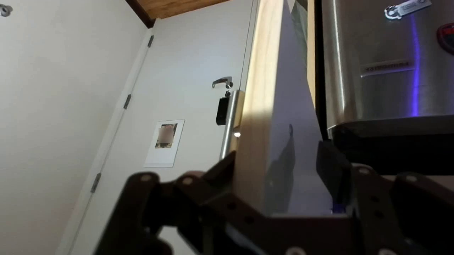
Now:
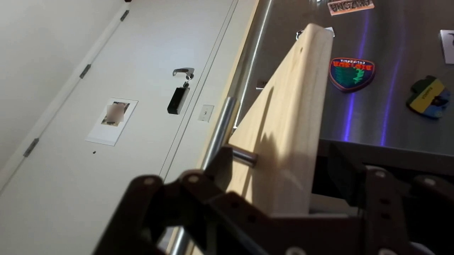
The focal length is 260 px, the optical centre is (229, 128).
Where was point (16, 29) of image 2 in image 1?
[64, 75]
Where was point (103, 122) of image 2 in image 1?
[156, 146]
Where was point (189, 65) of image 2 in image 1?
[226, 74]
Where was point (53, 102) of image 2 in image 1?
[105, 136]
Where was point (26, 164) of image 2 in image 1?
[94, 200]
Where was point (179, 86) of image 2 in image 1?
[222, 97]
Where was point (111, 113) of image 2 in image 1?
[161, 136]
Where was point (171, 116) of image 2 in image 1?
[220, 127]
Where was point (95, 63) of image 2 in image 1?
[134, 92]
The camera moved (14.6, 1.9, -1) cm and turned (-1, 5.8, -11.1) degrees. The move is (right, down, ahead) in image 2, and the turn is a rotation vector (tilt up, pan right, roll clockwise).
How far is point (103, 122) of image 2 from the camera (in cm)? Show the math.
Match in image 1: (156, 146)
Lens distortion: small
Without the rotation = (156, 146) rotated by (1, -5.8, 11.1) degrees = (125, 125)
Parallax in x = 125 - 103 = 22 px
Pixels from centre = 125 - 229 = -104 px
Depth = (focal length * move right - pixels from centre * move ahead) / parallax = (260 * 14.6 - (-104) * (-1)) / 22 = (3796 - 104) / 22 = 3692 / 22 = 167.8 cm
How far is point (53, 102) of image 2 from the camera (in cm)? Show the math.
Match in image 1: (105, 136)
Lens distortion: small
Without the rotation = (105, 136) rotated by (1, -5.8, 11.1) degrees = (72, 104)
Parallax in x = 72 - 53 = 19 px
Pixels from centre = 72 - 229 = -157 px
Depth = (focal length * move right - pixels from centre * move ahead) / parallax = (260 * 14.6 - (-157) * (-1)) / 19 = (3796 - 157) / 19 = 3639 / 19 = 191.5 cm
